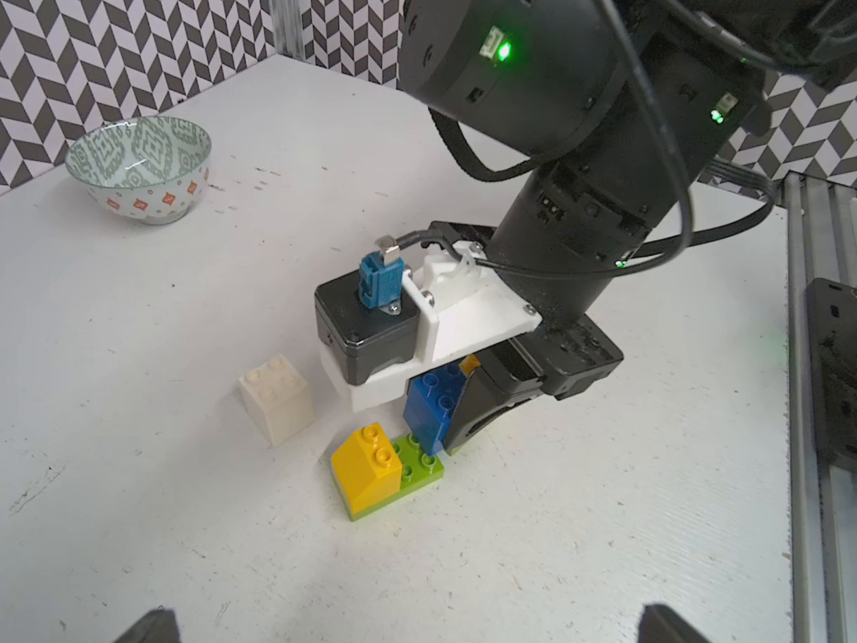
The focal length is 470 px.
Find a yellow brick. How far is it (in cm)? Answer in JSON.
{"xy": [364, 463], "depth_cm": 26.2}
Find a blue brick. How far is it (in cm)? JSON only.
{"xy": [444, 398], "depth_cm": 26.7}
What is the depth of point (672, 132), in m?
0.167
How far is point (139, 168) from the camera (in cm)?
44.0
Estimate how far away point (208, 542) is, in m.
0.260
